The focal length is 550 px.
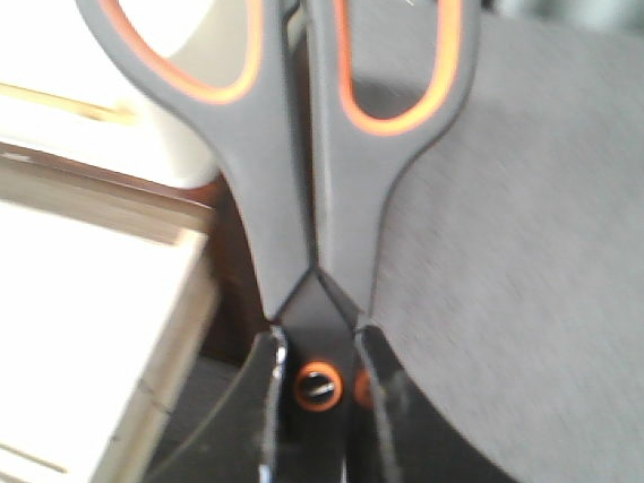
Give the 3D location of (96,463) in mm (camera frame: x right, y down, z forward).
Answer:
(-94, 92, 235)

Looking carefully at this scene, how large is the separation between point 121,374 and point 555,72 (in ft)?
1.837

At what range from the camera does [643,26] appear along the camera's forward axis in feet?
2.161

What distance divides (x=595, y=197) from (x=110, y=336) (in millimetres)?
434

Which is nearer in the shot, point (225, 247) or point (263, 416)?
point (263, 416)

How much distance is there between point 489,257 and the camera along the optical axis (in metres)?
0.482

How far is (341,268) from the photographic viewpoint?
0.110 m

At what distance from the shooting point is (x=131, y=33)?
0.101 meters

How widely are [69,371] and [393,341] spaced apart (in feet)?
0.773

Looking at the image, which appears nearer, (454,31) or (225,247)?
(454,31)

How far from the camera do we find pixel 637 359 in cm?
43.0

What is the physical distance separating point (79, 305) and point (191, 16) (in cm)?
18.4

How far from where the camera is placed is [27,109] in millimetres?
250

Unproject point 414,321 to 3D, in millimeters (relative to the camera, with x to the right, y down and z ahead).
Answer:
(74, 64, 448)

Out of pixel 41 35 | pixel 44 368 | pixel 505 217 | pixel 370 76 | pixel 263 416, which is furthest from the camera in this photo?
pixel 370 76

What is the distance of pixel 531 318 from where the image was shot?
449mm

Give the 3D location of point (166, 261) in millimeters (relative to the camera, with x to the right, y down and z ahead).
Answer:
(-94, 12, 336)

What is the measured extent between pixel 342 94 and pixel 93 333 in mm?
261

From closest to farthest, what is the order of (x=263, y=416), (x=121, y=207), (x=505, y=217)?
(x=263, y=416) < (x=121, y=207) < (x=505, y=217)

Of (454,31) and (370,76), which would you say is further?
(370,76)

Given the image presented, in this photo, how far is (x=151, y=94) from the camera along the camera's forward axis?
105 mm

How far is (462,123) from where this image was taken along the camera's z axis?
57.5 cm

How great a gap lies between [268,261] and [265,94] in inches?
1.26
